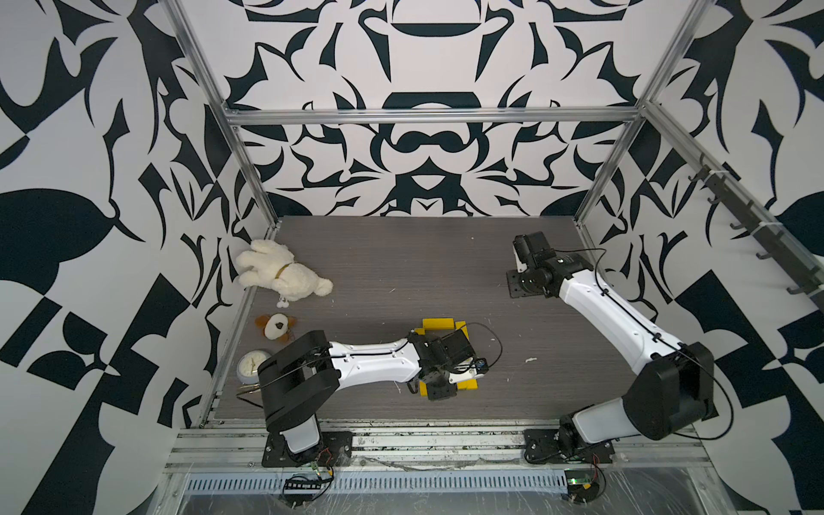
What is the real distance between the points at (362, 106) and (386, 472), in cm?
94.4
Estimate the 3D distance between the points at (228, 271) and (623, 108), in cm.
127.4
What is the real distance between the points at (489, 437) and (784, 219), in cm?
73.3
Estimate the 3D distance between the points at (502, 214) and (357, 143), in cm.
61.0
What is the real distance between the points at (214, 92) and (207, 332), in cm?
65.5
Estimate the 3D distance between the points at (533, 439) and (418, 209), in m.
0.815
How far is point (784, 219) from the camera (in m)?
0.597
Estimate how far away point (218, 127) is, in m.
0.945
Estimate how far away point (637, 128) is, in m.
0.965
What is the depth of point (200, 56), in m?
0.812
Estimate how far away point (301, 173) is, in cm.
111.7
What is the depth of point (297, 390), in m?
0.444
